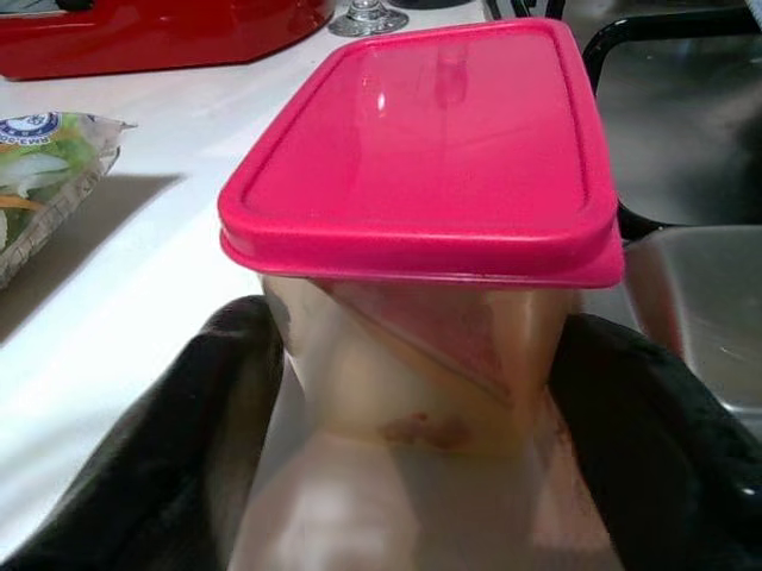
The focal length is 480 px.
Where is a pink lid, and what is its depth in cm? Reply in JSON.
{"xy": [441, 155], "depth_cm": 8.6}
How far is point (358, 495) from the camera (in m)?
0.105
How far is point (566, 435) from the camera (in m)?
0.109
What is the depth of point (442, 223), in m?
0.067
